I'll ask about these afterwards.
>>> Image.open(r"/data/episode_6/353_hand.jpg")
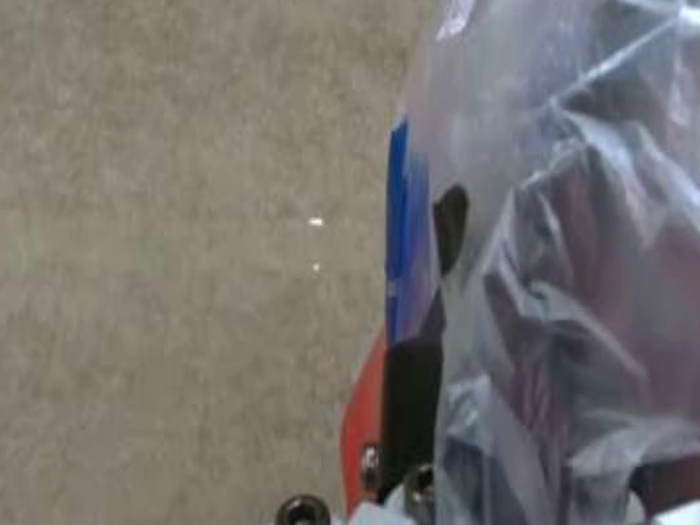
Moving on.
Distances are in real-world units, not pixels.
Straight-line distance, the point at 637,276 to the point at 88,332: 46.6cm.
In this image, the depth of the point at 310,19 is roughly 72.0cm.
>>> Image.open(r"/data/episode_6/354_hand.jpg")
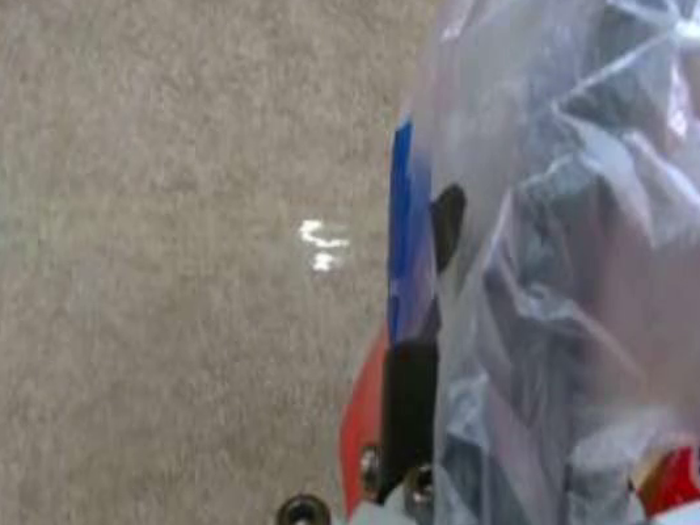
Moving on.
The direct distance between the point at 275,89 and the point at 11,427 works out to 25.9cm.
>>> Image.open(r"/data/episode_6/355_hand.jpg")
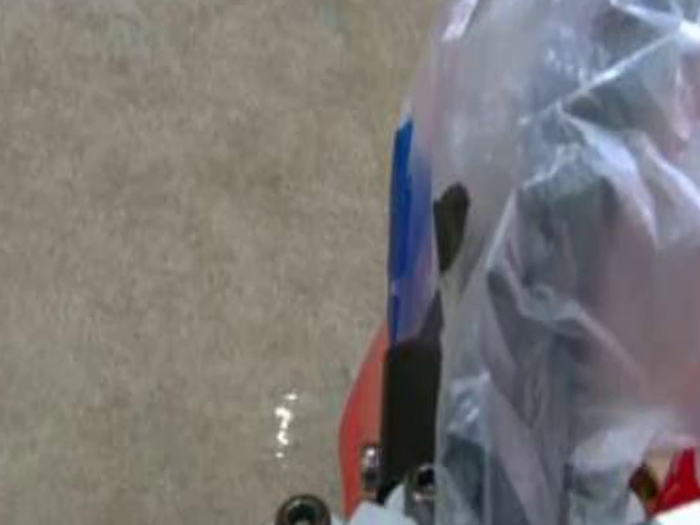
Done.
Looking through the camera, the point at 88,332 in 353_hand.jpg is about 48.9cm away.
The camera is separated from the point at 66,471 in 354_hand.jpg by 36.9cm.
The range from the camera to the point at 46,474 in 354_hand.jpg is 36.6cm.
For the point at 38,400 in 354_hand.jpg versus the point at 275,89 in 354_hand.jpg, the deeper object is the point at 275,89 in 354_hand.jpg.
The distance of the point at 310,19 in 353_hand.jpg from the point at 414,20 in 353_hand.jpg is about 13.1cm.
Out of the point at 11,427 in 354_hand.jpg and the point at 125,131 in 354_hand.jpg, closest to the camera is the point at 11,427 in 354_hand.jpg.
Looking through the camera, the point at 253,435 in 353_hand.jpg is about 48.2cm away.
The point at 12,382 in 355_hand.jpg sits 49.6cm from the camera.
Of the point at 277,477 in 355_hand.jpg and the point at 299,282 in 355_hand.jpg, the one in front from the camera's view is the point at 277,477 in 355_hand.jpg.
